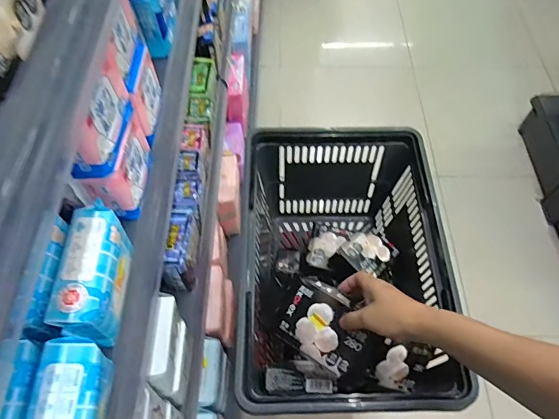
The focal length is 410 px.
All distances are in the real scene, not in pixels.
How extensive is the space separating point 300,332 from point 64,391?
0.928 ft

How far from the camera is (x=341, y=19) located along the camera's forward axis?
2.12 meters

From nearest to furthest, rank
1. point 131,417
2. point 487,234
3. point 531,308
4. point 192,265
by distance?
point 131,417 < point 192,265 < point 531,308 < point 487,234

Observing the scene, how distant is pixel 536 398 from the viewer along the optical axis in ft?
1.20

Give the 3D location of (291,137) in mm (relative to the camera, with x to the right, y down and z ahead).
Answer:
(21, -128, 734)

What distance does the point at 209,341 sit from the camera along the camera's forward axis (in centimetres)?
88.3

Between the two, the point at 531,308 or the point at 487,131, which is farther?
the point at 487,131

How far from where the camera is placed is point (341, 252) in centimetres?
72.0

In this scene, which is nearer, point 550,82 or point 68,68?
point 68,68

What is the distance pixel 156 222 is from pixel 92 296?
16.9 cm

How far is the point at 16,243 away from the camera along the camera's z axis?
9.73 inches

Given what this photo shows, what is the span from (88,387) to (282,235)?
1.995 feet

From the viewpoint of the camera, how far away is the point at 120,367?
417 millimetres

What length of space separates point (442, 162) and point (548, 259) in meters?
0.48

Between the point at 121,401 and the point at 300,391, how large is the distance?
0.27 m

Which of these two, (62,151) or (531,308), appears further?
(531,308)

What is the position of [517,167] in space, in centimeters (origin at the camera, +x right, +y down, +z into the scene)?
(84.2, -14.8, 144.0)

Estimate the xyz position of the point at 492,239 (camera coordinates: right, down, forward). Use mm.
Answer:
(722, 100, 1372)

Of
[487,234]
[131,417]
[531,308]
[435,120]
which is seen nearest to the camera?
[131,417]

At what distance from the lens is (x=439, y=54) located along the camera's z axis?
170.6 cm

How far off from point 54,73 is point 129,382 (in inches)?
12.00

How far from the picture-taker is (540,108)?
1418mm

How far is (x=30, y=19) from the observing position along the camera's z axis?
0.943 feet
